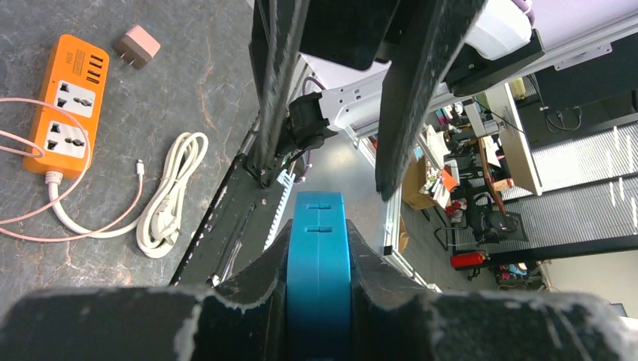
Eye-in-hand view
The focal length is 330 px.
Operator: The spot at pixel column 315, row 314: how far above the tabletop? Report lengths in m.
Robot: It's 0.363 meters up.
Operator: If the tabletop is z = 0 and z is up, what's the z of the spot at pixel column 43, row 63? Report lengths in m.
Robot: It's 0.000 meters up.
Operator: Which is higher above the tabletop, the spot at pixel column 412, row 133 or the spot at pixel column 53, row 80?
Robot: It's the spot at pixel column 412, row 133.
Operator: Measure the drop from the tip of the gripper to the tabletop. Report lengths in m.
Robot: The tips are 0.330 meters up.
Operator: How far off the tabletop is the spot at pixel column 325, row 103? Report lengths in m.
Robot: It's 0.157 meters up.
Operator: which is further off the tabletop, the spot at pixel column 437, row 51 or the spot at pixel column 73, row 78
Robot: It's the spot at pixel column 437, row 51.
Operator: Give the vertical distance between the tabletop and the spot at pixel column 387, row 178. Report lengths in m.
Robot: Its height is 0.373 meters.
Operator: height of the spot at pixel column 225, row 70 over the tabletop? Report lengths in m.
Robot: It's 0.000 meters up.
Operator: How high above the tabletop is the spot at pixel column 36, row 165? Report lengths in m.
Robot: It's 0.020 meters up.
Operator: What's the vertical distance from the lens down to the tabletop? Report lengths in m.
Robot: It's 0.419 meters up.
